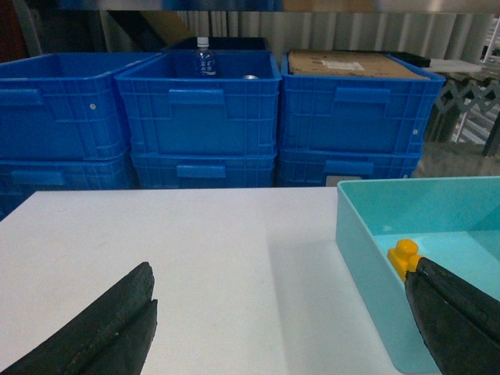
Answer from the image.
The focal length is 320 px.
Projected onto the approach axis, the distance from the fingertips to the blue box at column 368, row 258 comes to 20.3 cm.
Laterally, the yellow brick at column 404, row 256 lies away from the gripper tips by 17.4 cm to the right.
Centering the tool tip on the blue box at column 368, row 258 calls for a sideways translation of 11.7 cm to the right.
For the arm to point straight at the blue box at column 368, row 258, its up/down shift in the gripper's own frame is 17.5 cm down.
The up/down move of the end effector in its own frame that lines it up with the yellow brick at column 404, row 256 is 19.7 cm down.
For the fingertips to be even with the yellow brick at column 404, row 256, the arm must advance 23.0 cm.
